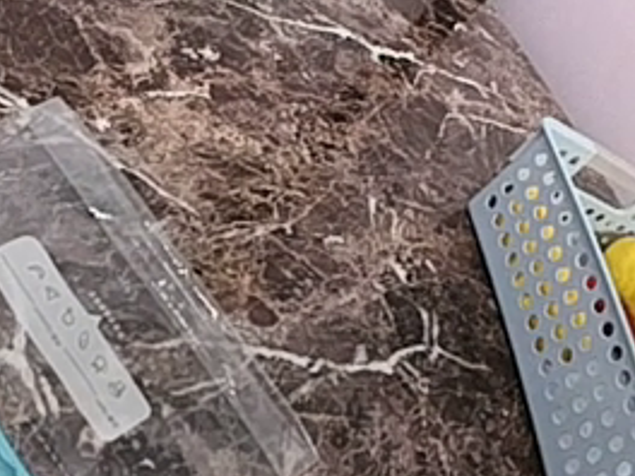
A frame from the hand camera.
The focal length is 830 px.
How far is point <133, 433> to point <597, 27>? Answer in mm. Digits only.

731

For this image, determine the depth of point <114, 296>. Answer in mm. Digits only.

330

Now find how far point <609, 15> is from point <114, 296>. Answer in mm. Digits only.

701

